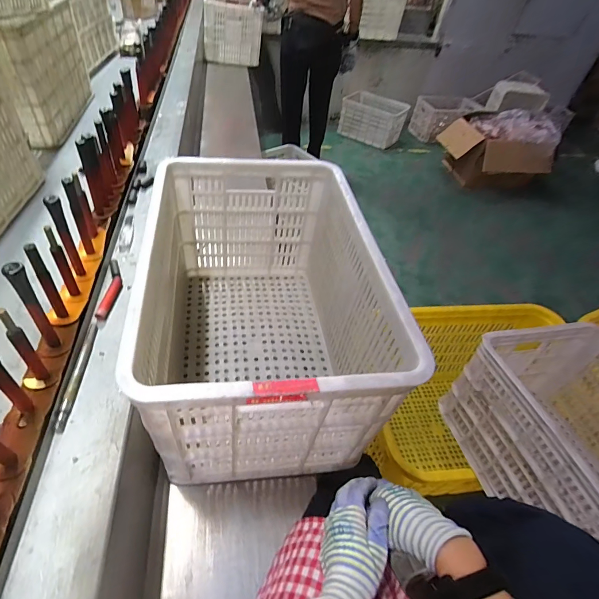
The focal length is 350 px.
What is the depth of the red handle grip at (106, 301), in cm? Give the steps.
Endpoints: (121, 277), (97, 321)
Physical span ≈ 8.5 cm
Span in pixels = √((121 - 97)² + (321 - 277)²) = 50 px
Distance = focal length × physical span / span in pixels = 350 × 8.5 / 50 = 59.5 cm
